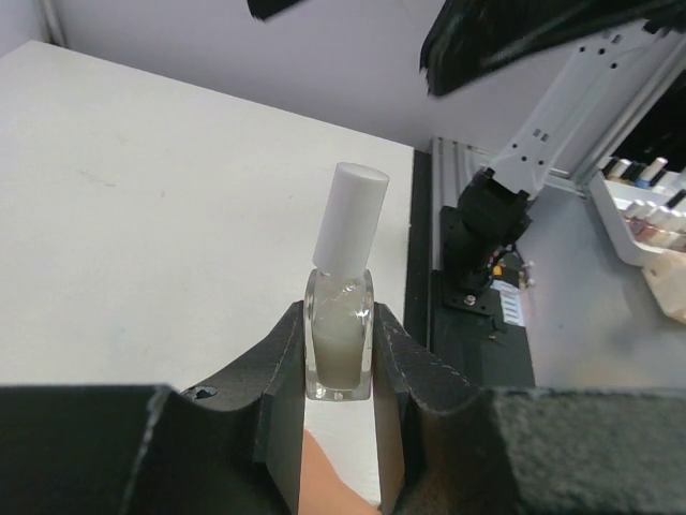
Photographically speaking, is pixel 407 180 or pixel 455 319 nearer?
pixel 455 319

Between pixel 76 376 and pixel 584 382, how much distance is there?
56.9 centimetres

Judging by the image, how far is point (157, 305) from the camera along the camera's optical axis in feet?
1.508

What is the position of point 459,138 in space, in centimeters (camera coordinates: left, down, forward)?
(-22.2, -24.3, 81.7)

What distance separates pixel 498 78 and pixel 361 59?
0.241 metres

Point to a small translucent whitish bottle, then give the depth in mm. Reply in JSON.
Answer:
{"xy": [341, 338], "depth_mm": 123}

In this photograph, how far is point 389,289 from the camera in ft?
1.802

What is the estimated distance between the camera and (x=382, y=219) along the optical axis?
2.072 feet

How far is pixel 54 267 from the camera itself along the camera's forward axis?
0.459m

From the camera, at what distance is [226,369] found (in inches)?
3.55

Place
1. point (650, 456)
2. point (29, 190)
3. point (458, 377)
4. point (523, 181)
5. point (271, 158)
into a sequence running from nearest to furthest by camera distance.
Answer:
point (650, 456) < point (458, 377) < point (523, 181) < point (29, 190) < point (271, 158)

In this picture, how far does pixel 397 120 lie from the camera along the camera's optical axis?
0.806m

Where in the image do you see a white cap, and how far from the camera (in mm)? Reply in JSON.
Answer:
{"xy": [351, 215], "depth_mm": 116}

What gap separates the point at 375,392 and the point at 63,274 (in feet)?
1.521

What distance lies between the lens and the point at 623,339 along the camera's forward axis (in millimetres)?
581

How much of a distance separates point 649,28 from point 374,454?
469 mm

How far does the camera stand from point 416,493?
0.066 metres

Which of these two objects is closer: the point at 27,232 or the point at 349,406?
the point at 349,406

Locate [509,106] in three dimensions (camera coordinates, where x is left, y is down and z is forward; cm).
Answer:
(-29.9, -28.5, 75.9)
